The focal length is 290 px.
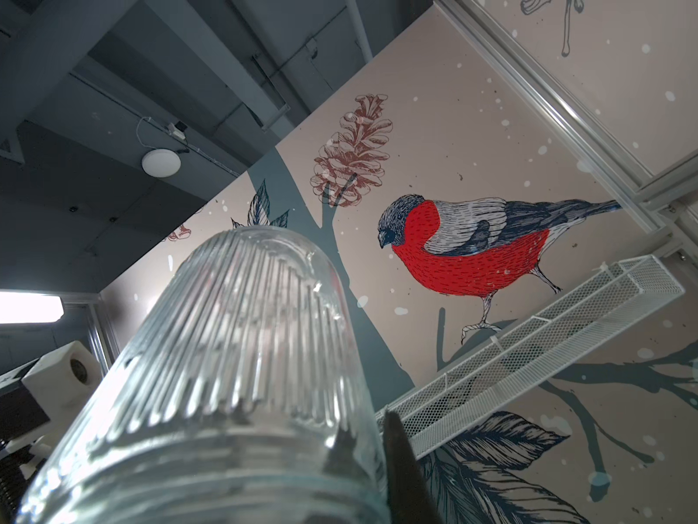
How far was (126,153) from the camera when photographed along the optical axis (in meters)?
2.156

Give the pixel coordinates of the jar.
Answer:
(236,362)

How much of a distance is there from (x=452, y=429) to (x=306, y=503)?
0.407 m

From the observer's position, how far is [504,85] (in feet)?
1.738

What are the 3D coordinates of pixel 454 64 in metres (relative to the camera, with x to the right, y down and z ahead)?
(0.211, -0.366, 0.567)

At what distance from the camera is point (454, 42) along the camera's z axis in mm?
573

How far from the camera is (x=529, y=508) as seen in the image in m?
0.438

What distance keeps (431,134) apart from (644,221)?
1.223 ft

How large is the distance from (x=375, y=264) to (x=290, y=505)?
1.699 feet

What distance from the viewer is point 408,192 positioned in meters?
0.568

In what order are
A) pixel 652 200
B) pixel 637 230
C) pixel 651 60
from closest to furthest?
pixel 651 60, pixel 652 200, pixel 637 230

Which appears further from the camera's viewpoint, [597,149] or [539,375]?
[597,149]

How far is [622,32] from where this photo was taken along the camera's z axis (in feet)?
1.129

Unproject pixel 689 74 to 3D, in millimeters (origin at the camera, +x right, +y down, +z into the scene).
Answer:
(387, -198, 306)

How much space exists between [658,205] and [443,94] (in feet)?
1.281

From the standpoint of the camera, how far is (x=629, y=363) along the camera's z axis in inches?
16.59

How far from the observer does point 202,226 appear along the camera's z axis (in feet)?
2.338
